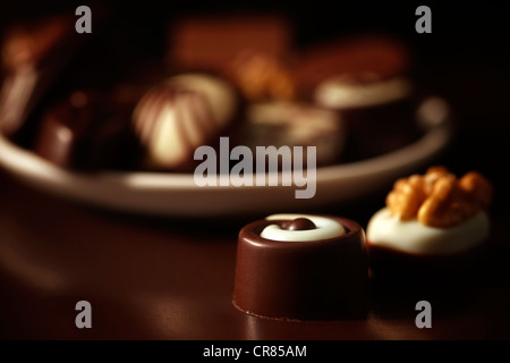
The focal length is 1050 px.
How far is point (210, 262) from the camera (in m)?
0.267
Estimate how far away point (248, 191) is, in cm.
27.6
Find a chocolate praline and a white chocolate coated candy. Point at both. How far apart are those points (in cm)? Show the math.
Chocolate praline: at (302, 273), depth ≈ 22.4 cm
White chocolate coated candy: at (425, 235), depth ≈ 23.8 cm
Gap across the image ≈ 3.0 cm
Depth gap = 23.8 − 22.4 = 1.4 cm
Distance = √(gap across the image² + depth gap²) = √(3.0² + 1.4²) = 3.3 cm
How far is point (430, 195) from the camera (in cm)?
24.3
